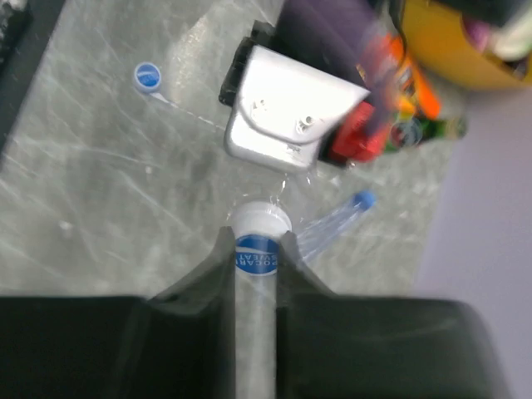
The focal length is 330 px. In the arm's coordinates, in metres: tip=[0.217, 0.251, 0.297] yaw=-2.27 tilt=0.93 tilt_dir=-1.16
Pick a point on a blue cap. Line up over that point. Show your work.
Blue cap: at (364, 199)
Where the gripper would land: (150, 197)
Offset right in the picture ≈ 0.337 m
Offset up in the picture ≈ -0.013 m
Picture right, in the arm's axes = (cos(yaw), sin(yaw)) = (cos(-2.27), sin(-2.27)) = (-0.644, -0.765)
Picture up, in the arm's axes = (-sin(yaw), cos(yaw)) = (0.765, -0.644)
Move = offset right × picture right + offset up × picture up = 0.337 × (-0.644, -0.765) + (-0.013) × (0.765, -0.644) = (-0.227, -0.249) m
New position = tip + move = (0.217, 0.251) + (-0.227, -0.249) = (-0.010, 0.002) m
Distance to move = √((-0.227)² + (-0.249)²) = 0.337 m
Lined up already (within 0.02 m)? 0.337 ≥ 0.02, so no
